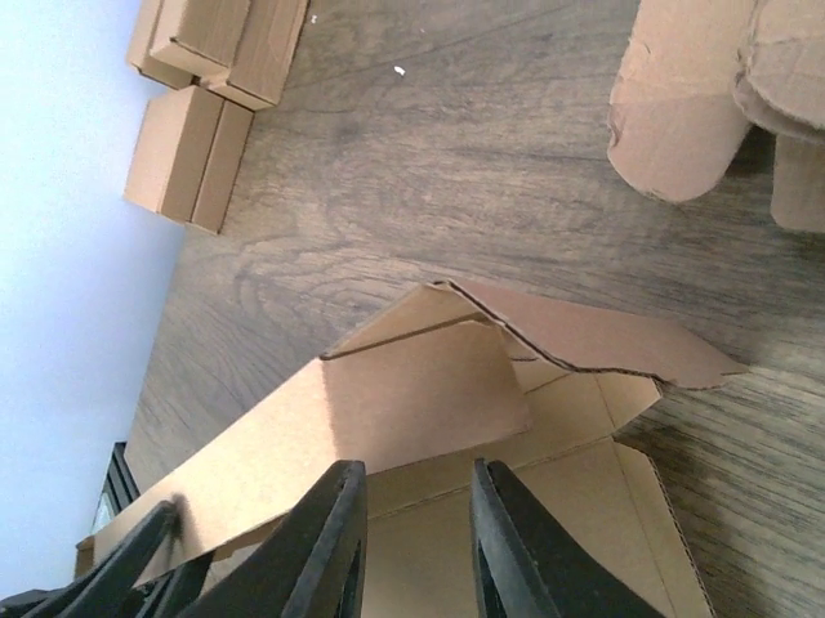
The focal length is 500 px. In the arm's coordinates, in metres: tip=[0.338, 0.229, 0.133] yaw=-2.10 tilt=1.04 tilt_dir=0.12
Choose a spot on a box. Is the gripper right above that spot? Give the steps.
Box: at (471, 370)
Where the gripper would land: (669, 483)
Offset right in the picture ≈ 0.006 m (measured in the arm's xy plane; from this camera angle, the point appears left of the landing spot)
Offset up in the picture ≈ 0.023 m
Picture right, in the arm's axes = (cos(yaw), sin(yaw)) = (cos(-2.10), sin(-2.10)) = (-0.505, -0.863)
Picture up, in the arm's axes = (-sin(yaw), cos(yaw)) = (0.863, -0.505)
Move = offset right × picture right + offset up × picture up = 0.006 × (-0.505, -0.863) + 0.023 × (0.863, -0.505) = (0.017, -0.017) m
Target = tip + move = (0.338, 0.229) + (0.017, -0.017) = (0.355, 0.212) m
Distance to move = √(0.017² + (-0.017)²) = 0.024 m
Lined up (within 0.02 m)? 0.024 ≥ 0.02, so no
